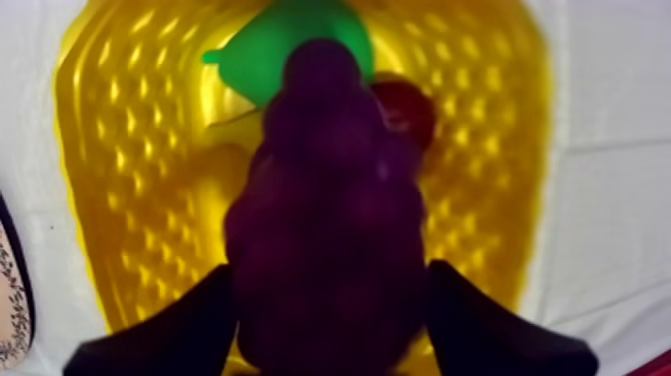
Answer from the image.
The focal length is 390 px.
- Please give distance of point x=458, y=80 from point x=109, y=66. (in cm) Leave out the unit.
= 15.6
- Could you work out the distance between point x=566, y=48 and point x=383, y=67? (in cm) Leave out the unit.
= 13.4
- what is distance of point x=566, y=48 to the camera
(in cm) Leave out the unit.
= 22.2
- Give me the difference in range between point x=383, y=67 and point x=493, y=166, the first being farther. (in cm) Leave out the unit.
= 3.3
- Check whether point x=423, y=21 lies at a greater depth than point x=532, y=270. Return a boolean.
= false
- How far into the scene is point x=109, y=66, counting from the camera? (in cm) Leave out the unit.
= 12.1
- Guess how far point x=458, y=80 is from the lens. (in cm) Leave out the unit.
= 18.0
